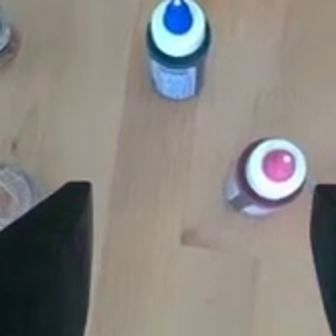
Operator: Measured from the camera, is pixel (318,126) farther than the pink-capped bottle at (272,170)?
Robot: Yes.
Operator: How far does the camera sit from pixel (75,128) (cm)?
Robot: 41.4 cm.
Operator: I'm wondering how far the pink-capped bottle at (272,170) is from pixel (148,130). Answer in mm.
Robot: 122 mm.
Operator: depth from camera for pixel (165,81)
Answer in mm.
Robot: 377 mm.
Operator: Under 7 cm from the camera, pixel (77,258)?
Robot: No.
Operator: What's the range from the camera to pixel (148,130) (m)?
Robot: 0.413 m.
